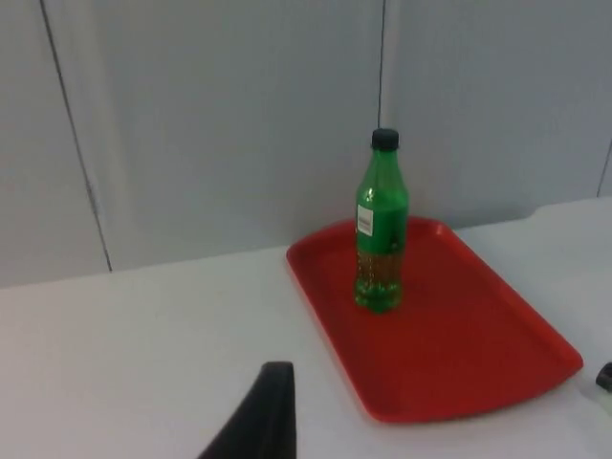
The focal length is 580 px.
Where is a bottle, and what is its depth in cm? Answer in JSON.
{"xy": [381, 219], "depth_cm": 65.6}
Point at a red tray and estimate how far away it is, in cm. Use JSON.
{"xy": [464, 349], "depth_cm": 67.7}
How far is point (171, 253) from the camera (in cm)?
82.3
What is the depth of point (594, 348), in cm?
68.2
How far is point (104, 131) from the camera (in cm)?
70.0
